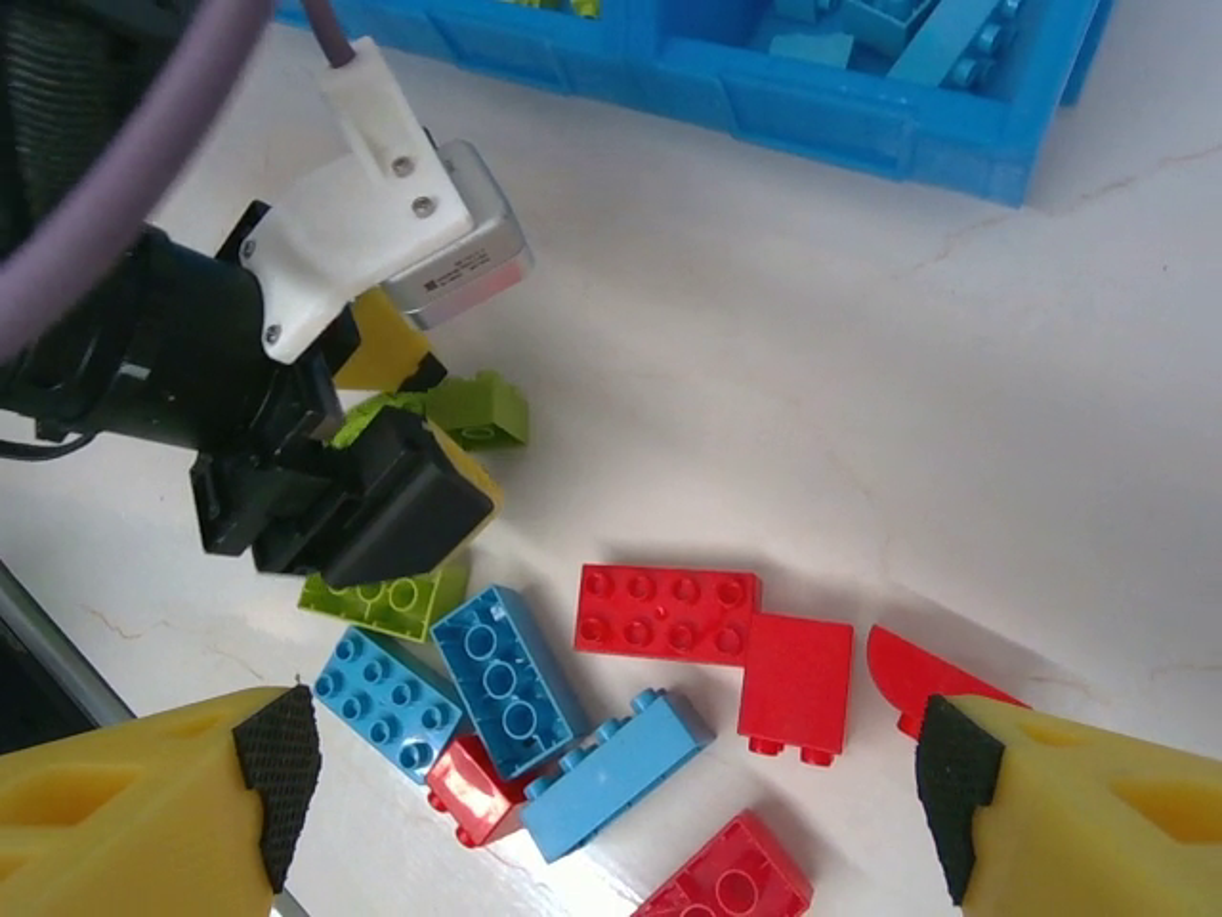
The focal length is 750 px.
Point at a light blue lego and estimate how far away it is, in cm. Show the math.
Position in the image: (608, 774)
Opposite edges: (531, 835), (688, 707)
Span in the image = sqrt((688 - 531)**2 + (835 - 707)**2) = 203 px
True span ~ 6.6 cm
Depth = focal length * true span / span in the image = 750 * 6.6 / 203 = 24.4 cm
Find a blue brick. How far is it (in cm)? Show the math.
Position in the image: (375, 686)
Opposite edges: (361, 736), (419, 663)
Span in the image = sqrt((419 - 361)**2 + (736 - 663)**2) = 93 px
True span ~ 3.5 cm
Depth = focal length * true span / span in the image = 750 * 3.5 / 93 = 28.2 cm
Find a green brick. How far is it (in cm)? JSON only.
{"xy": [482, 411], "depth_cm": 29.4}
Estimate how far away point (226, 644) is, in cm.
34.4
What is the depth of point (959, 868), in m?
0.09
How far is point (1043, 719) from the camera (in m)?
0.08
